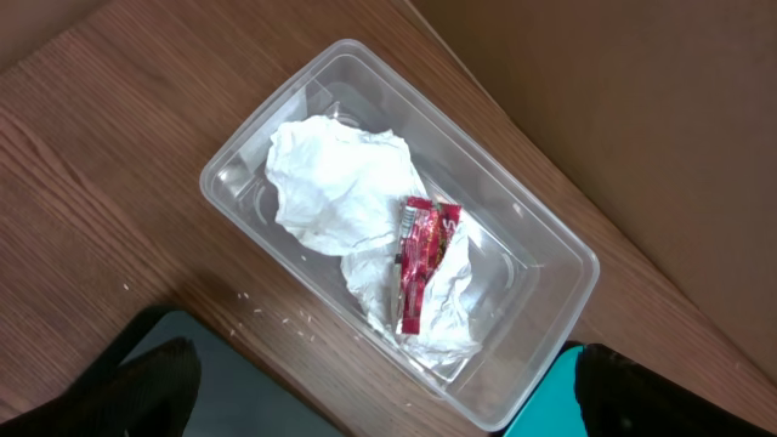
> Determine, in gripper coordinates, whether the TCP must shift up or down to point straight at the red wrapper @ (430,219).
Down
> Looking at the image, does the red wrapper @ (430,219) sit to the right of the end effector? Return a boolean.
True
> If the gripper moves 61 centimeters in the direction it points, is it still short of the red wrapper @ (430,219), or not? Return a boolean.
False
